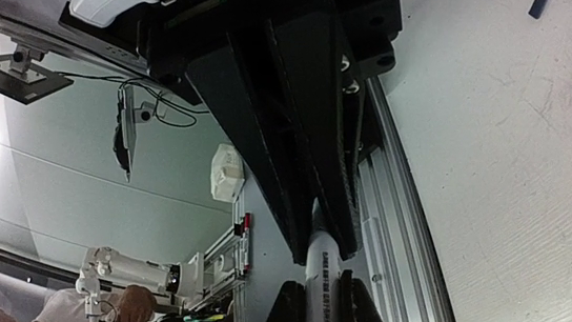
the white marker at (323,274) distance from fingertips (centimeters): 0.7
